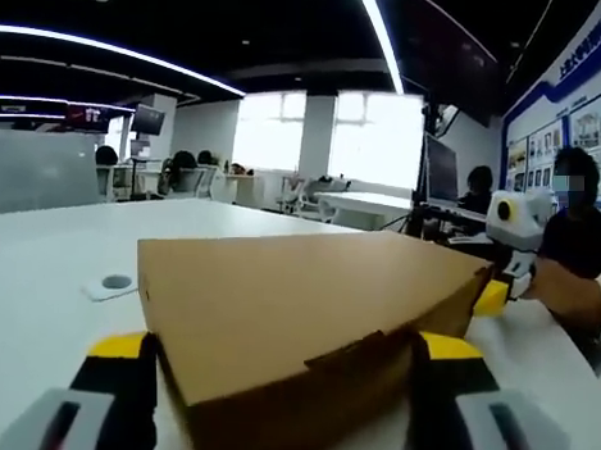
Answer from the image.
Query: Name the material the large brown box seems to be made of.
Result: Cardboard.
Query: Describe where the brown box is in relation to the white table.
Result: The brown box is on top of the white table.
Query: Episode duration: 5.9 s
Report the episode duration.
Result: The episode duration is 5.9 s.
Query: Judging from the image, how far is pixel [144, 107] from the brown cardboard shoe box at [291, 308] (millimeters)? Roughly is fine.
Result: 3555 millimeters
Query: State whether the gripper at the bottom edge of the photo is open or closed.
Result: It is open.
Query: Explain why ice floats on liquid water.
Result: Ice floats because it is less dense than liquid water.
Query: Need depth of the brown cardboard shoe box at [291, 308] from the camera. Measure in millimeters. Roughly is fine.
Result: 113 millimeters
